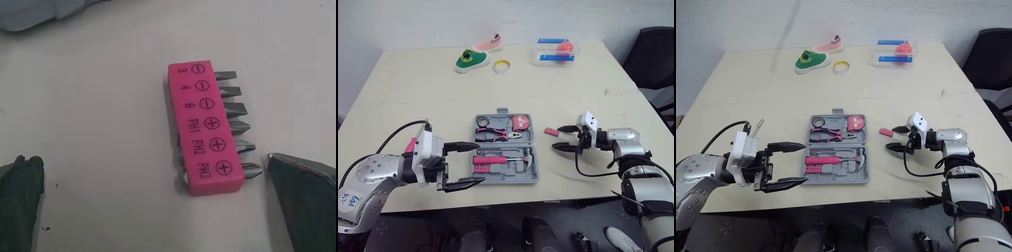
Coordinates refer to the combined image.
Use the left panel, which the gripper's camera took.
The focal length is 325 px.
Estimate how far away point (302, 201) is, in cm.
7.9
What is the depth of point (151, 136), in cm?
10.7
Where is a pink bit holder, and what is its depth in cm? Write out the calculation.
Pixel: (202, 130)
Endpoints: (178, 133), (228, 122)
Span in the image = sqrt((228 - 178)^2 + (133 - 122)^2) = 51 px
True span: about 1.6 cm
Depth = focal length * true span / span in the image = 325 * 1.6 / 51 = 10.2 cm
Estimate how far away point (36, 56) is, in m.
0.132
